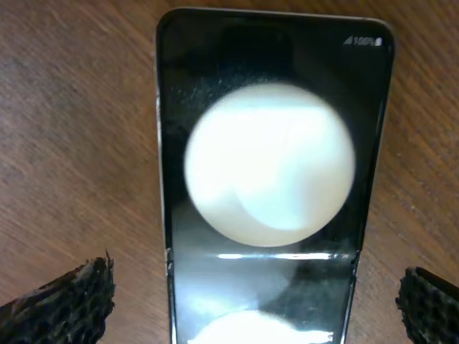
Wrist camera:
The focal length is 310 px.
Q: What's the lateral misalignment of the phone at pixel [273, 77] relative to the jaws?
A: Right by 4 millimetres
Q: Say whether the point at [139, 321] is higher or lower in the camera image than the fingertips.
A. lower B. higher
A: A
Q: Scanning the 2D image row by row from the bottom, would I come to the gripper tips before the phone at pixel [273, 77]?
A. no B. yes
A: B
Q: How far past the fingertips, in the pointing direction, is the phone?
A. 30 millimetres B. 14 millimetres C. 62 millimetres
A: A
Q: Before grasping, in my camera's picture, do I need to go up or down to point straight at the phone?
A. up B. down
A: A
